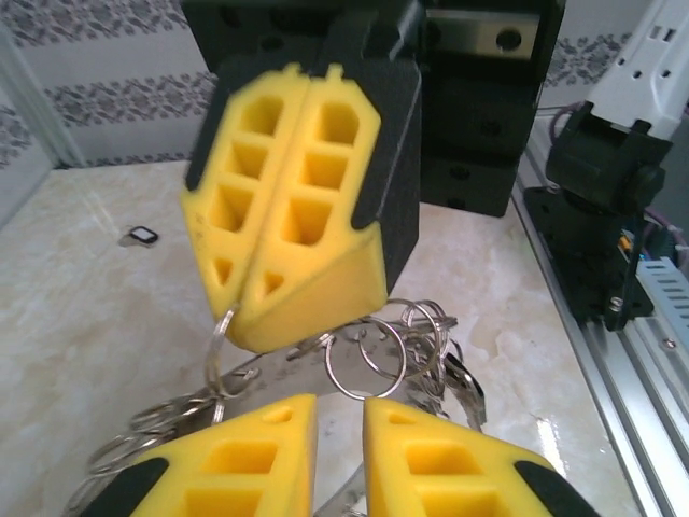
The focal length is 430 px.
Of the spot at (629, 435) and the spot at (630, 331), the one farther from the camera is the spot at (630, 331).
Of the spot at (341, 297) and the spot at (594, 368), the one farther from the camera is the spot at (594, 368).
Of the spot at (335, 213) and the spot at (58, 72), the one farther from the camera is the spot at (58, 72).
The spot at (112, 145) has a depth from the camera of 75.7 cm.
